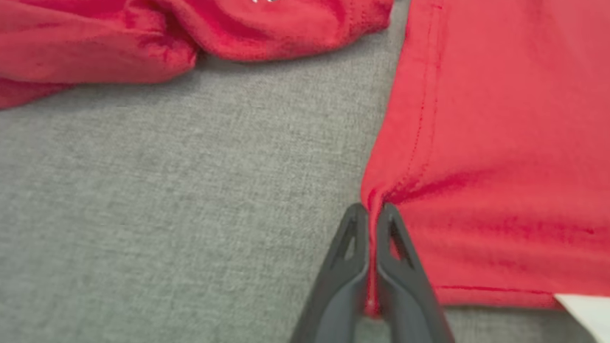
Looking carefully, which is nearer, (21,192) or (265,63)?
(21,192)

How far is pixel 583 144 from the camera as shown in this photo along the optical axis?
12.9cm

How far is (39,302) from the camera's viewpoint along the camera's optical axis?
10.0cm

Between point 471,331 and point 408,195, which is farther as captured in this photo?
point 408,195

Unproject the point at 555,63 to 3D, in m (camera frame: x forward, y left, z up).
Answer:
(0.157, -0.119, 0.052)

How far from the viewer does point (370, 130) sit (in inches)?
5.23

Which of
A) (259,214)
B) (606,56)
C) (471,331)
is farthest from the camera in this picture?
(606,56)

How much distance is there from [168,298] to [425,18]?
0.159m

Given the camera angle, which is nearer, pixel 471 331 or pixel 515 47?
pixel 471 331

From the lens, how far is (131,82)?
0.136 m

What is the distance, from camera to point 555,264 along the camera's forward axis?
3.96 inches

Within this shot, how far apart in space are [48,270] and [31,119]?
5.9 cm

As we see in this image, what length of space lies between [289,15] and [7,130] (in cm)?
10.7

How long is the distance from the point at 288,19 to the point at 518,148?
0.336ft

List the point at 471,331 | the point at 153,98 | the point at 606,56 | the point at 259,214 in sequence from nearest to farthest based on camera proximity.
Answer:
the point at 471,331 < the point at 259,214 < the point at 153,98 < the point at 606,56

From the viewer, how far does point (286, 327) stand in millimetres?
95

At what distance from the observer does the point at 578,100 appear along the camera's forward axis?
5.62 inches

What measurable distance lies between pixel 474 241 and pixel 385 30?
0.112 m

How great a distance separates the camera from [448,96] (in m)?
0.143

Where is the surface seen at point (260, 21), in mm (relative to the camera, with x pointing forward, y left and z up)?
(142, 16, 57)

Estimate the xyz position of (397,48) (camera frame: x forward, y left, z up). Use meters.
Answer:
(0.165, -0.043, 0.057)

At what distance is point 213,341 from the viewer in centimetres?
9.4

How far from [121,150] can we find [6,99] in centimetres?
4.6
